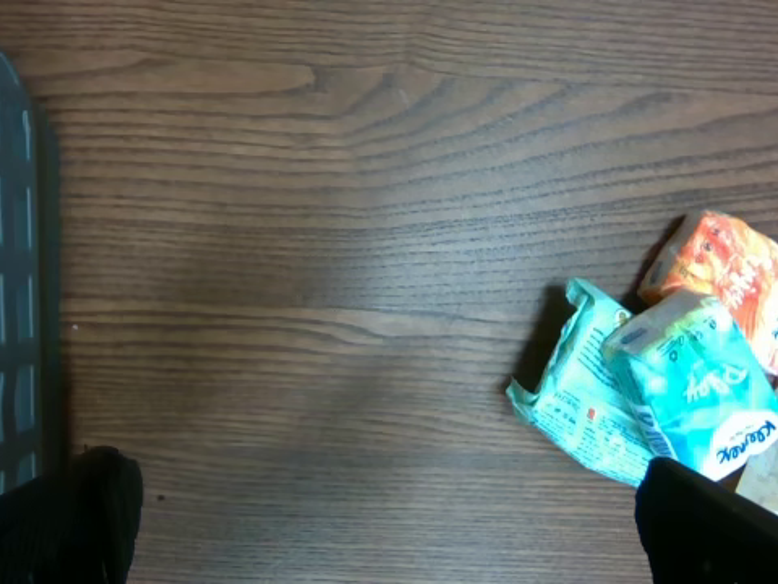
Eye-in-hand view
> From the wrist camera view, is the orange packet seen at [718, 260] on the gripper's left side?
no
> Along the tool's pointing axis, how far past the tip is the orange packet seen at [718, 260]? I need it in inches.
6.4
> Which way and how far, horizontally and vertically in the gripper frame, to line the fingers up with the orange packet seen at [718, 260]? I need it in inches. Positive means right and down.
(6.3, 0.9)
